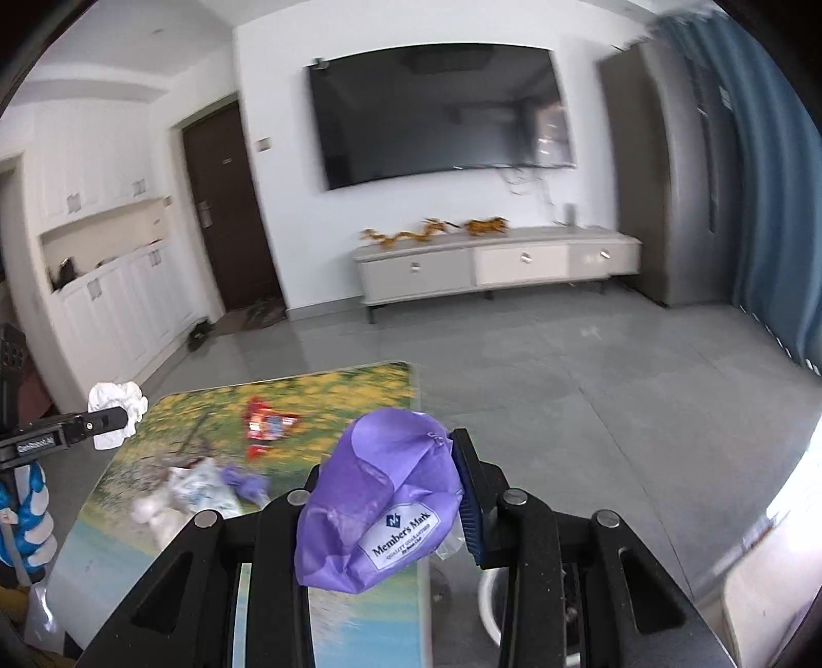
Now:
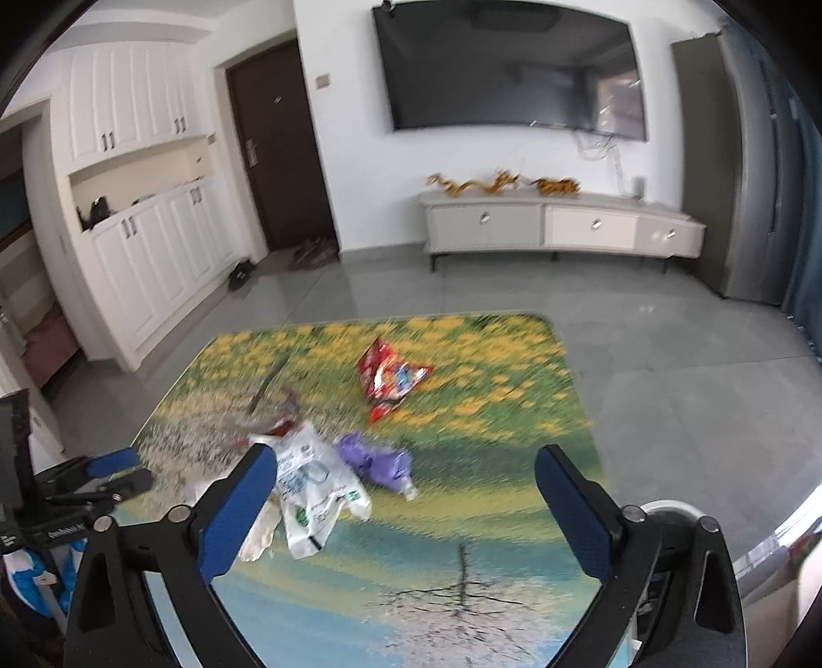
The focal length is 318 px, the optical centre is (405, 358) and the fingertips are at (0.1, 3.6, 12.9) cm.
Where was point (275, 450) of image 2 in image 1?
[183, 476]
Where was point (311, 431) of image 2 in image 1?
[210, 464]
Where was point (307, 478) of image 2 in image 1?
[204, 495]
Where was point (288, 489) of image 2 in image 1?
[190, 501]
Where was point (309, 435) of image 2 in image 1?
[208, 467]
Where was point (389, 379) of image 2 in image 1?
[265, 426]
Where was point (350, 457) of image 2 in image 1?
[228, 480]
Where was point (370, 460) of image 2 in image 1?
[239, 482]
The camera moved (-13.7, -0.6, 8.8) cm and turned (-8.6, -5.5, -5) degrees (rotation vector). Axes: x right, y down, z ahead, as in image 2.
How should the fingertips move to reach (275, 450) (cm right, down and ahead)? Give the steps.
Same point in image 1: (183, 476)
Lens distortion: too large to triangulate
Depth by eye ≈ 25.7 cm
Right of the camera ≈ -11.6 cm
Down from the camera ≈ 8.2 cm
From the fingertips = (right, down, depth) − fingertips = (-11.6, 8.2, 25.7) − (0.1, 3.6, 12.9) = (-11.7, 4.6, 12.8) cm
Between the fingers? no
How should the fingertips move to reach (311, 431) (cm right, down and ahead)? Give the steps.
Same point in image 1: (210, 464)
Lens distortion: too large to triangulate
Depth by eye ≈ 28.1 cm
Right of the camera ≈ -8.8 cm
Down from the camera ≈ 6.8 cm
From the fingertips = (right, down, depth) − fingertips = (-8.8, 6.8, 28.1) − (0.1, 3.6, 12.9) = (-8.9, 3.2, 15.2) cm
Between the fingers? no
